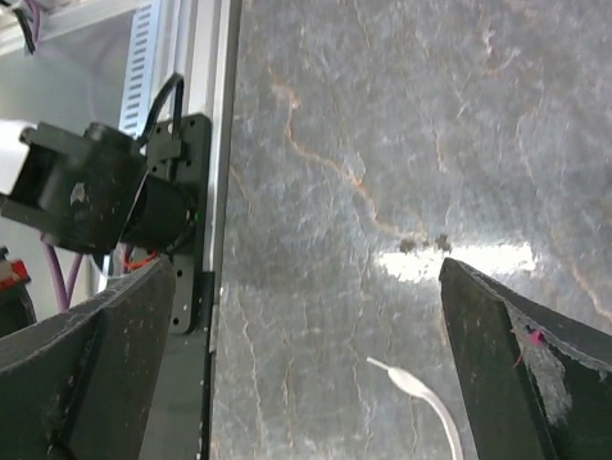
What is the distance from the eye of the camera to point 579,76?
1.094 ft

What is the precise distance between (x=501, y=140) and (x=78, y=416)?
326mm

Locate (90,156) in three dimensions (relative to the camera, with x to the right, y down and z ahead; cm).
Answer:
(-14.0, -4.8, 32.5)

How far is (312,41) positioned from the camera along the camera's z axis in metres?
0.44

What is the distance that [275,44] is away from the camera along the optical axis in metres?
0.46

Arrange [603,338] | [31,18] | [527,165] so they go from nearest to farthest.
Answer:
1. [603,338]
2. [527,165]
3. [31,18]

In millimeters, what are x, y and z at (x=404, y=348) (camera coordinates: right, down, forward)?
(68, 81, 347)

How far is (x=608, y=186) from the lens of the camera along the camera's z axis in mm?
312

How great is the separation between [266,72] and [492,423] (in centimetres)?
39.7

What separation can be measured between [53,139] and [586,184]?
0.34 metres

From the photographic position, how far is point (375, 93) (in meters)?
0.40

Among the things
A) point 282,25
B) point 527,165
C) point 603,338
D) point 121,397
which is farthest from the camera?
point 282,25

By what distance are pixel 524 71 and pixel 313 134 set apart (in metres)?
0.17

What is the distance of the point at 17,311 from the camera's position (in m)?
0.20

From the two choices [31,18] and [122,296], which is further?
[31,18]

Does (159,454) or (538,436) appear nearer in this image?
(538,436)

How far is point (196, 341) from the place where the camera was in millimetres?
420

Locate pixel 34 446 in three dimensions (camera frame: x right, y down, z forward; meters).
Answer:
(-0.041, 0.033, 0.078)

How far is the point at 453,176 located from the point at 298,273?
13.8 centimetres

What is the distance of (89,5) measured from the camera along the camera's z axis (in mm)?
590

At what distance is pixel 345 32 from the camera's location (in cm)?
42.5

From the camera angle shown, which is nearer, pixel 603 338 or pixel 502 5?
pixel 603 338

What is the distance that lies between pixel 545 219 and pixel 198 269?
27.2 cm
